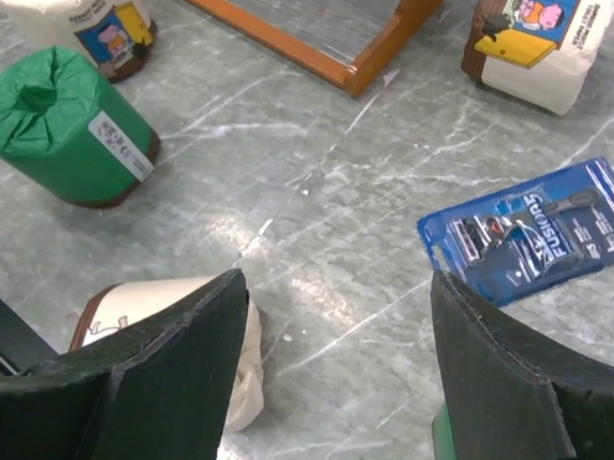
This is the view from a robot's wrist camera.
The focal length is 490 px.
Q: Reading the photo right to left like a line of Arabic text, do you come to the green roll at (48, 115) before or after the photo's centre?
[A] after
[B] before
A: A
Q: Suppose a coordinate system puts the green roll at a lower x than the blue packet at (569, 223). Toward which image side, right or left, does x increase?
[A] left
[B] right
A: B
